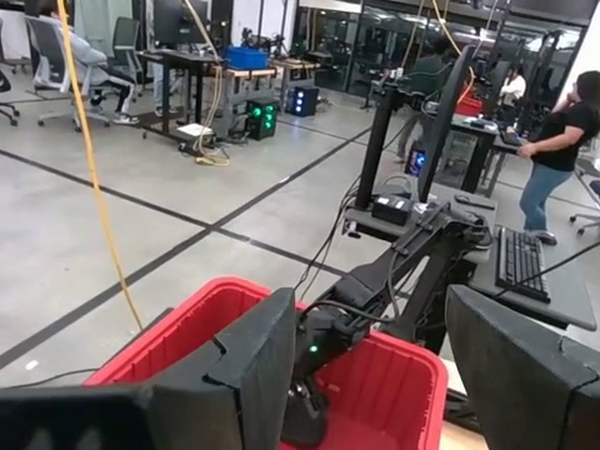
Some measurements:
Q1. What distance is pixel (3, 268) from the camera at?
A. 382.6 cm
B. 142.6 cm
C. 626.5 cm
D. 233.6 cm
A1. D.

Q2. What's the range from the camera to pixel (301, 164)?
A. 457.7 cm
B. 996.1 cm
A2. A.

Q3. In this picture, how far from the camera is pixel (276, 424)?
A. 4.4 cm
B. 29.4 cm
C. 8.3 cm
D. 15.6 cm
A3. C.

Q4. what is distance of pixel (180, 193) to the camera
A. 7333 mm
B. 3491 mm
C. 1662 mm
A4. B.

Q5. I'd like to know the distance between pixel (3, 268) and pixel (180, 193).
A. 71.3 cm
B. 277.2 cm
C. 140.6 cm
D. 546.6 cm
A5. C.

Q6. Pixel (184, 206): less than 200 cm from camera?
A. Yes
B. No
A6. B.

